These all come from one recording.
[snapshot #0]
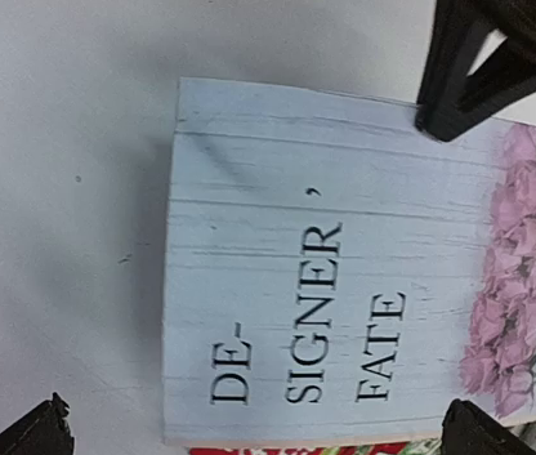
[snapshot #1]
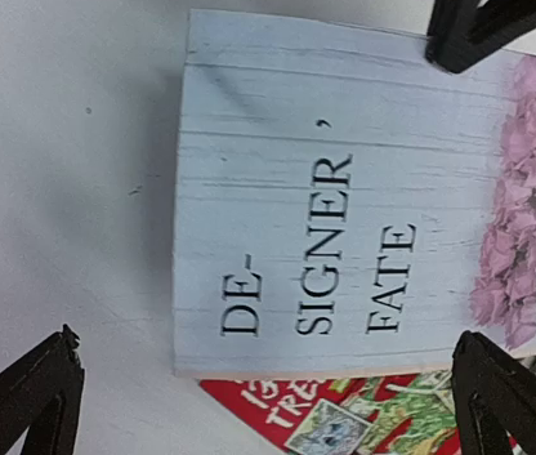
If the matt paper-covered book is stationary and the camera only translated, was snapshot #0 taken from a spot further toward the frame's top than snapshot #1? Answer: yes
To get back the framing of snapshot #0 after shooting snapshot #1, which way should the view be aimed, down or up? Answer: up
